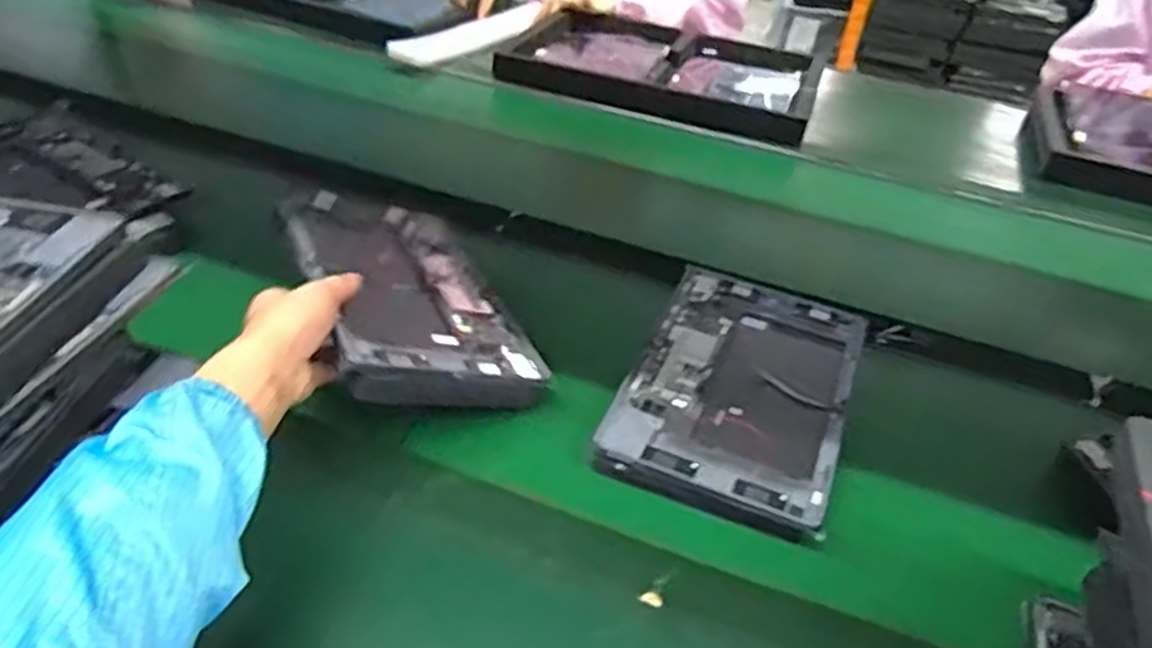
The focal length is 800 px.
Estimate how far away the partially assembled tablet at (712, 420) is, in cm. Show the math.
Edges: (600, 422), (830, 497)
Physical span: about 19.7 cm
Span in pixels = sqrt((830 - 600)^2 + (497 - 422)^2) = 242 px
Distance = focal length * physical span / span in pixels = 800 * 19.7 / 242 = 65.1 cm
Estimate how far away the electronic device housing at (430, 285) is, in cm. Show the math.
Edges: (302, 190), (473, 407)
Physical span: about 22.4 cm
Span in pixels = sqrt((473 - 302)^2 + (407 - 190)^2) = 276 px
Distance = focal length * physical span / span in pixels = 800 * 22.4 / 276 = 64.9 cm
